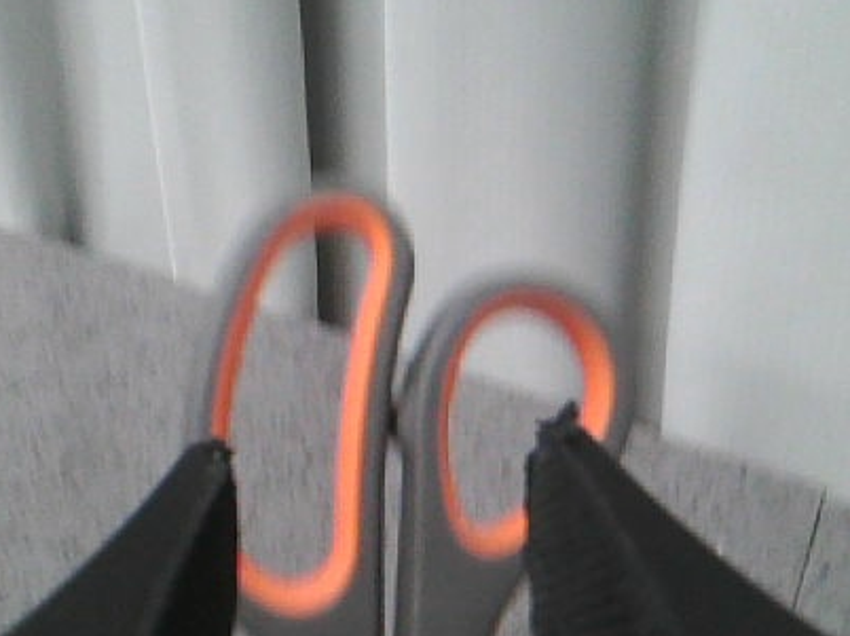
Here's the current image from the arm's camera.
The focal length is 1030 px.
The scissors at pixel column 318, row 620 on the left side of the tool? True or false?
True.

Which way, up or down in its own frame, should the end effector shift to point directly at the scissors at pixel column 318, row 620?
Down.

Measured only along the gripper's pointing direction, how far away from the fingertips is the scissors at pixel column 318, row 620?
1.4 in.

